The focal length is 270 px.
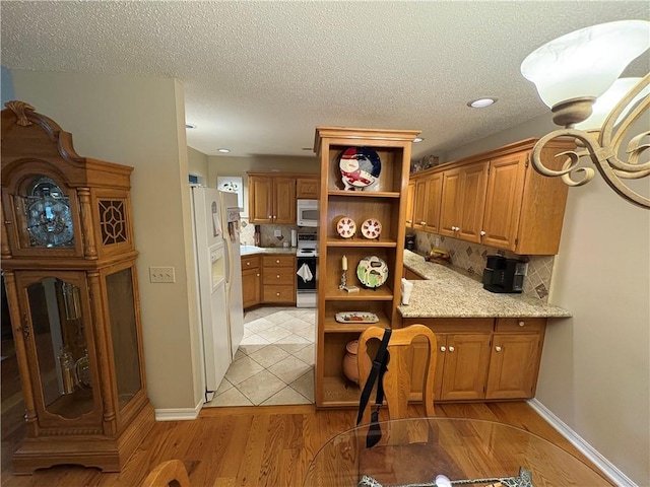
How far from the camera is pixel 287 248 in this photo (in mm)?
4500

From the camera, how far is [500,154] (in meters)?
2.20

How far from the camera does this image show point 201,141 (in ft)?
10.8

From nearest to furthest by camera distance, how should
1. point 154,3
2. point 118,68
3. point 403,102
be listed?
point 154,3
point 118,68
point 403,102

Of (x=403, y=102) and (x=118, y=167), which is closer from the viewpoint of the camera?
(x=118, y=167)

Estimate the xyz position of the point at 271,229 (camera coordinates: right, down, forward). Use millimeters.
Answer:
(-910, -234, 4539)

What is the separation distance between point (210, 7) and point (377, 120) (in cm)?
160

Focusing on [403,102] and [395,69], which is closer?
[395,69]

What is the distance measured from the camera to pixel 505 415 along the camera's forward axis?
2.12 metres

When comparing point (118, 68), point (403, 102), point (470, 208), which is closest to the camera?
point (118, 68)

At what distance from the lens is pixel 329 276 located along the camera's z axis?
222cm

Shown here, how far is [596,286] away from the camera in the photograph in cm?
176

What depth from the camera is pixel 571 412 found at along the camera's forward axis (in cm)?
191

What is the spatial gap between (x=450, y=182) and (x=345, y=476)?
9.16ft

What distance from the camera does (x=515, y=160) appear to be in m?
2.05

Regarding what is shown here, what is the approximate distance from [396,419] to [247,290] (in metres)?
3.03

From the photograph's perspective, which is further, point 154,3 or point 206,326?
point 206,326

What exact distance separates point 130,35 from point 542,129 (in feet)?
9.19

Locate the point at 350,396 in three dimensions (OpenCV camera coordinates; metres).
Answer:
(0.22, 1.27, 2.21)

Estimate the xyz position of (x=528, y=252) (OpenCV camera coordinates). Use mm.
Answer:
(1546, 66, 2020)

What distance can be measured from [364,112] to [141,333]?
238cm

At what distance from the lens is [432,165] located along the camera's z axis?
12.1ft

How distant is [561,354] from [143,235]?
3.13m
